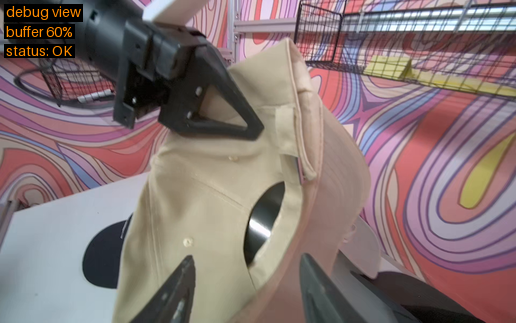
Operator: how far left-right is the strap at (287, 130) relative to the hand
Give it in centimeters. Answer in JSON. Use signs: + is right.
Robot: {"right_cm": 2.5}
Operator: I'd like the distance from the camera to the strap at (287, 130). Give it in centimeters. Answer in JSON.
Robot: {"result_cm": 12.2}
